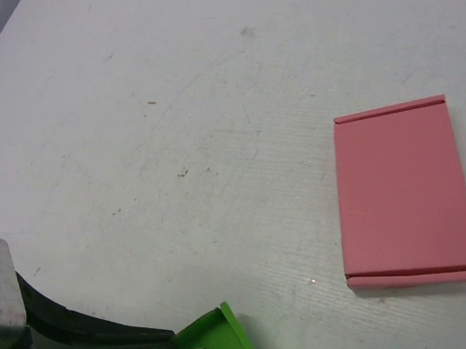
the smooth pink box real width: 3.1 in
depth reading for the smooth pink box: 8.8 in
